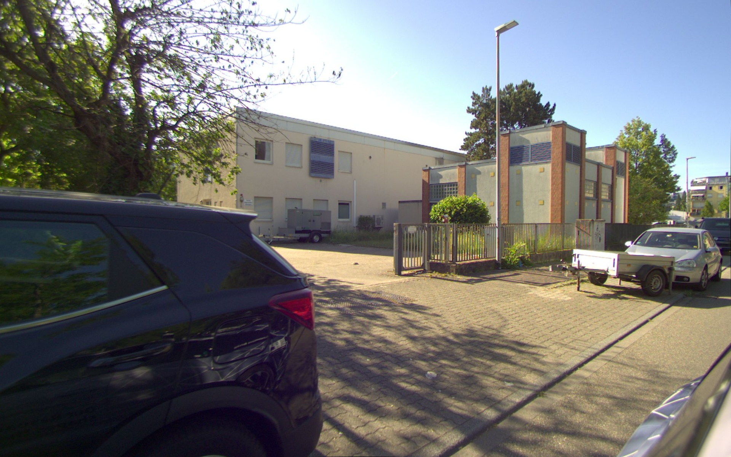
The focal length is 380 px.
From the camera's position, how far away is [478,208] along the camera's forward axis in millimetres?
18164

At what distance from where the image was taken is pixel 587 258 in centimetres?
884

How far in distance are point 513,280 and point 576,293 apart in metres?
1.53

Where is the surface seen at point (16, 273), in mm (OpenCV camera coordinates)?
(-1441, 198, 1585)

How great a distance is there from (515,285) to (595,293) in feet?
5.07

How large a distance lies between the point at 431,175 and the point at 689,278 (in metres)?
16.4

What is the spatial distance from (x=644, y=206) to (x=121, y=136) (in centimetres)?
3993

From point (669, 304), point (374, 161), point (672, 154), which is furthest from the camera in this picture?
point (672, 154)

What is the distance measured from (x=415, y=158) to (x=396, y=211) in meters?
5.23

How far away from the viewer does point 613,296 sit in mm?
7734

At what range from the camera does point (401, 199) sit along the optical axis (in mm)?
30055

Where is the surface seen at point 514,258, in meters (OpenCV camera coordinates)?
(4.80, 1.03, 11.77)

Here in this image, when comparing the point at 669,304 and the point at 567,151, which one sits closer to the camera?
the point at 669,304

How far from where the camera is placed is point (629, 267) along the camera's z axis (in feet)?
26.6

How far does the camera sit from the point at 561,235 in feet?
48.3

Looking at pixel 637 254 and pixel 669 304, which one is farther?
pixel 637 254

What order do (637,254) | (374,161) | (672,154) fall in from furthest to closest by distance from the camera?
1. (672,154)
2. (374,161)
3. (637,254)

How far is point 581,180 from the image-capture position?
65.8 feet

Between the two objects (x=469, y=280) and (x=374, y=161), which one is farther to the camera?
(x=374, y=161)

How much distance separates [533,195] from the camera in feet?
64.3

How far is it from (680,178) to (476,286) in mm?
49293

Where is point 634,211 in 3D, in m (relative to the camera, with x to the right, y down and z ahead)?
(21.23, -0.98, 29.33)

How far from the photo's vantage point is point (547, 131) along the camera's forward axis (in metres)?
19.0
